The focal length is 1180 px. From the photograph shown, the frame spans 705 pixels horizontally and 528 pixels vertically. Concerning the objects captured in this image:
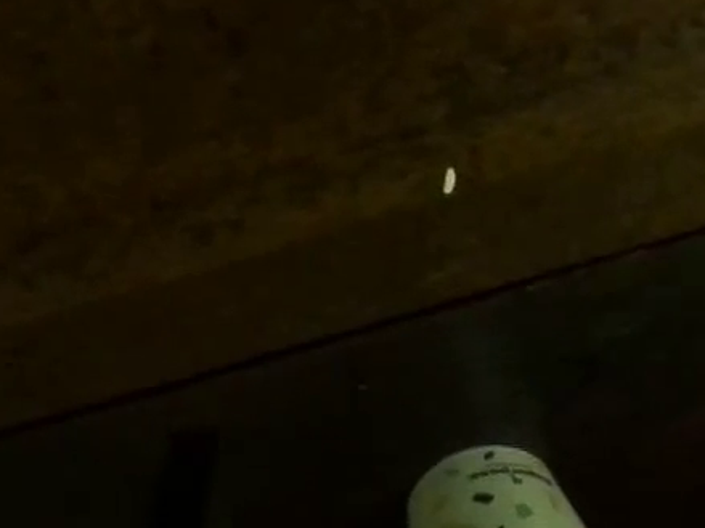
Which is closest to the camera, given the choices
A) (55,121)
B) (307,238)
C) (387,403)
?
(55,121)

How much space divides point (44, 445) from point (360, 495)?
4.74 inches

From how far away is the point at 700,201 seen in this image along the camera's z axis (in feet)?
1.337

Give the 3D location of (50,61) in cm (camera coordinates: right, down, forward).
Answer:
(-9.1, -6.0, 35.5)

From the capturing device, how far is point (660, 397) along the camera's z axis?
1.463 ft

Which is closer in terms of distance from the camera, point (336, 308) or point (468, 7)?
point (468, 7)

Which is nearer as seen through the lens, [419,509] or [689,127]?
[689,127]

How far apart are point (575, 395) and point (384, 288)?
0.089 m

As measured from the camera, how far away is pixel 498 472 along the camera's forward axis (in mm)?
432

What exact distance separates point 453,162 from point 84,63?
12.1 centimetres

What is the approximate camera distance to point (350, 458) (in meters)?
0.440

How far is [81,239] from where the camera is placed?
1.256 feet

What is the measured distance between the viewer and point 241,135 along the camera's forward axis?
0.374 m

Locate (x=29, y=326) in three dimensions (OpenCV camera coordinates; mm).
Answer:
(-109, 21, 395)

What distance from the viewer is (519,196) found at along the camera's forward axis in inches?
15.66

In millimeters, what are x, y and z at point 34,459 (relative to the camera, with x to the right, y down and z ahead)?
(-115, 71, 421)

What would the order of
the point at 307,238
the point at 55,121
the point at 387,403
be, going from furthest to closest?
the point at 387,403
the point at 307,238
the point at 55,121

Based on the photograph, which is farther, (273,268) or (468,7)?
(273,268)

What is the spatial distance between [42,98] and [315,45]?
0.278 ft

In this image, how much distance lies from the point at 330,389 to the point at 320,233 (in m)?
0.063

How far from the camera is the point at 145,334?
40.3 centimetres

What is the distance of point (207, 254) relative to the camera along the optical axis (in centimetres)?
39.2

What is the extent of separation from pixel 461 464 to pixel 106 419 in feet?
0.434
